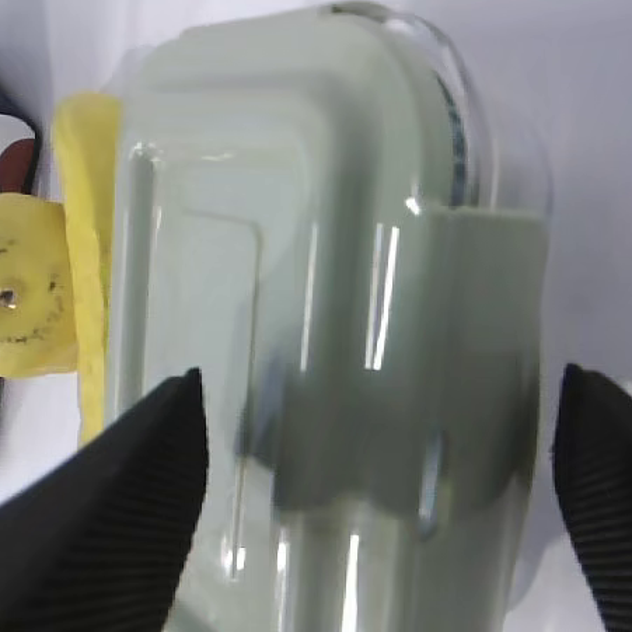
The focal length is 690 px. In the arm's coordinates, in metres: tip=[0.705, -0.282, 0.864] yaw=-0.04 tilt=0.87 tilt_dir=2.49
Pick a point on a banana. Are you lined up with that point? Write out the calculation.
Banana: at (73, 227)
Spot straight below the gripper: (377, 414)
Offset right in the image: about -0.148 m
Offset up in the image: about 0.043 m
Image right, in the arm's axes = (cos(yaw), sin(yaw)) = (cos(-0.04), sin(-0.04)) = (0.999, -0.040)
Image up, in the arm's axes = (-sin(yaw), cos(yaw)) = (0.040, 0.999)
Move = offset right * image right + offset up * image up = -0.148 * (0.999, -0.040) + 0.043 * (0.040, 0.999) = (-0.146, 0.049) m
Goal = tip + move = (0.705, -0.282) + (-0.146, 0.049) = (0.559, -0.233) m
Distance to move = sqrt((-0.146)^2 + 0.049^2) = 0.154 m
Lined up (within 0.02 m)? 0.154 >= 0.02, so no
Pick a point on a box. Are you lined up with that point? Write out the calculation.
Box: at (325, 240)
Spot straight below the gripper: (377, 414)
Offset right in the image: about 0.011 m (measured in the arm's xy plane; from this camera angle, the point appears left of the landing spot)
Offset up in the image: about 0.028 m
Image right, in the arm's axes = (cos(yaw), sin(yaw)) = (cos(-0.04), sin(-0.04)) = (0.999, -0.040)
Image up, in the arm's axes = (-sin(yaw), cos(yaw)) = (0.040, 0.999)
Move = offset right * image right + offset up * image up = 0.011 * (0.999, -0.040) + 0.028 * (0.040, 0.999) = (0.012, 0.028) m
Goal = tip + move = (0.705, -0.282) + (0.012, 0.028) = (0.717, -0.254) m
Distance to move = sqrt(0.012^2 + 0.028^2) = 0.030 m
Lined up (within 0.02 m)? 0.030 >= 0.02, so no
